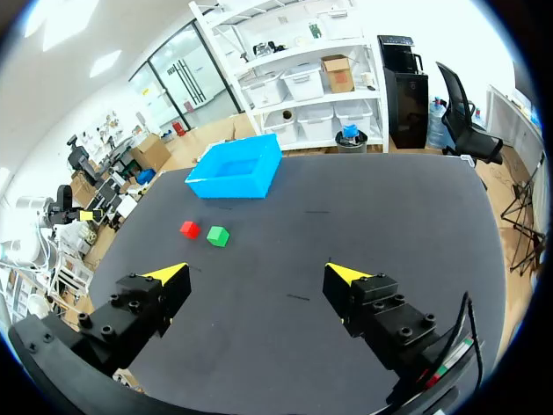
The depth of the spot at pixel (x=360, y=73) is 118 cm.
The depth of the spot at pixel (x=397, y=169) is 34 cm.
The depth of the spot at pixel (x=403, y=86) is 93 cm.
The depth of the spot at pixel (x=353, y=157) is 41 cm.
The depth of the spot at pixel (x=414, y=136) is 120 cm.
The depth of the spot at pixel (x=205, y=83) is 286 cm.
